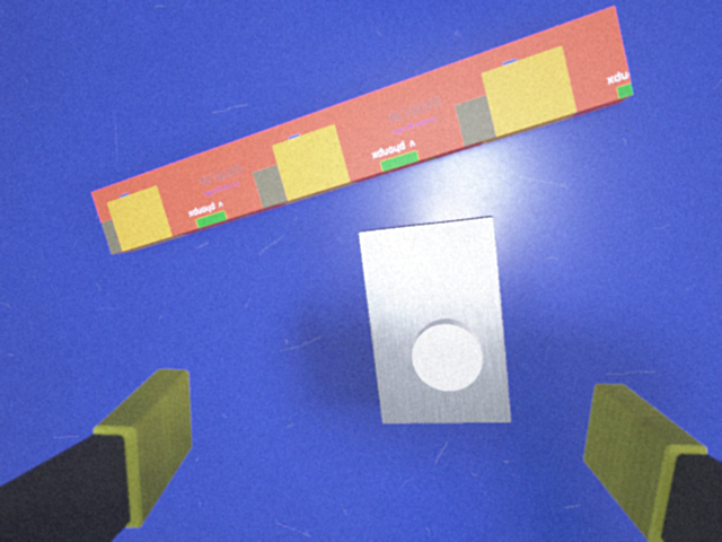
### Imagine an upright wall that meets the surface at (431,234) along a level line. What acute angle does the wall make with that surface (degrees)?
90°

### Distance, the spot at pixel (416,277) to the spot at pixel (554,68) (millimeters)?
102 millimetres

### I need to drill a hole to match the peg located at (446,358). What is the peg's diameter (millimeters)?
30 millimetres

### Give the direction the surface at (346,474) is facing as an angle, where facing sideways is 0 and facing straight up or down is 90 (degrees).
90°

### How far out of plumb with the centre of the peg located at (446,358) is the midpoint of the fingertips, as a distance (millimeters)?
16 millimetres

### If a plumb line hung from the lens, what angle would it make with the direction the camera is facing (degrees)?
15°

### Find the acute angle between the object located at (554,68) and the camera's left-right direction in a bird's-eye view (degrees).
16°

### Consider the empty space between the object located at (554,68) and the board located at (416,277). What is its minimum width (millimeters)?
23 millimetres

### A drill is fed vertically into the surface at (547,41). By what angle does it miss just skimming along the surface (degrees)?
90°

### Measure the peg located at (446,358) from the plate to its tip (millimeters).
10 millimetres

